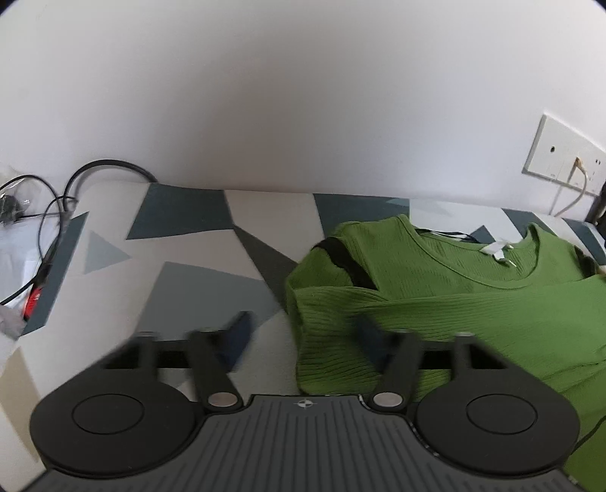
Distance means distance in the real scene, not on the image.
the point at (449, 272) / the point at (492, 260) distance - 7 cm.
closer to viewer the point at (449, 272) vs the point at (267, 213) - The point at (449, 272).
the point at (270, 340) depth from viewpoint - 17 cm.
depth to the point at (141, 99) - 22 cm.
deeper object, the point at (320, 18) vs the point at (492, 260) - The point at (492, 260).
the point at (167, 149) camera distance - 26 cm.
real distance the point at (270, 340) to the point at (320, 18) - 26 cm.
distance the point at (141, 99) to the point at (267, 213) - 18 cm.
